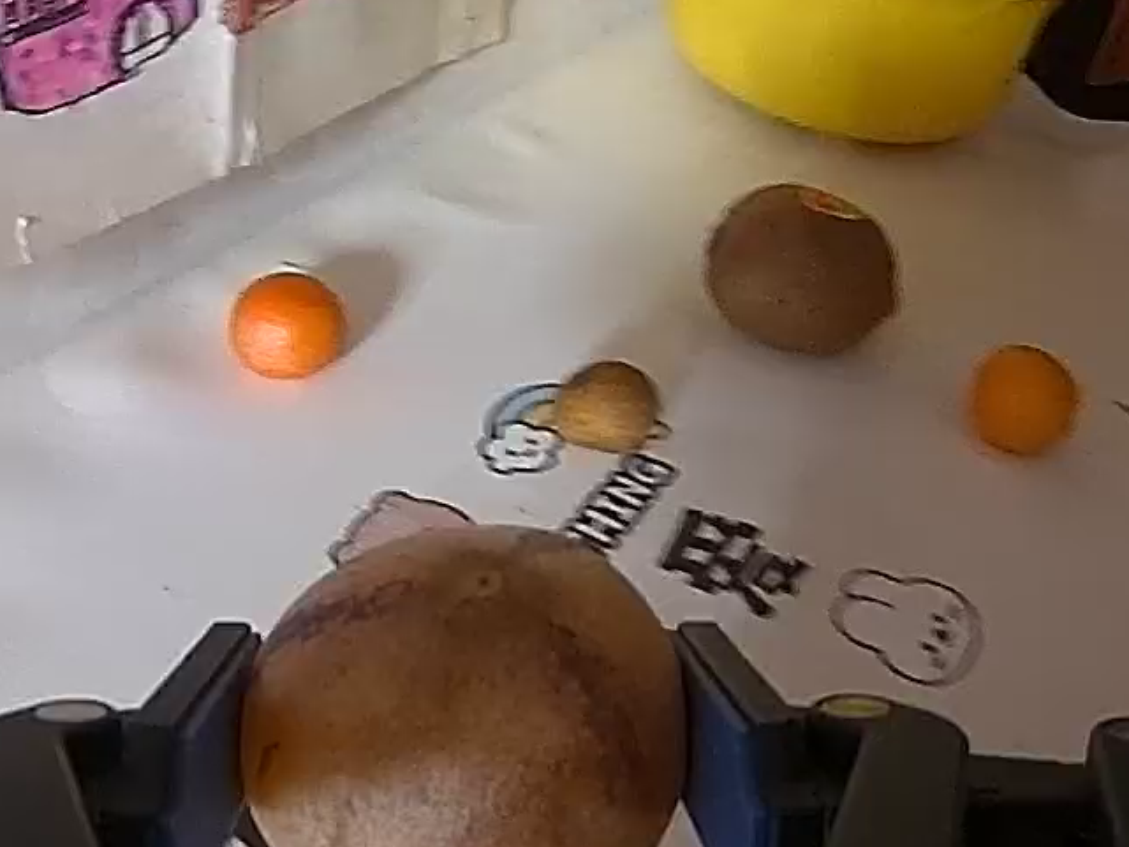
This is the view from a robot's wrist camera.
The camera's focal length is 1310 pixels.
The distance separating the yellow bowl seen at (865, 25) and the white bench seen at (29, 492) is roughly 36.5 centimetres.
The large brown round fruit has a width of 6.4 centimetres.
Seen from the camera, the yellow bowl lies at a depth of 49.9 centimetres.
Looking at the white bench and the large brown round fruit, what sits nearer the lens is the white bench.
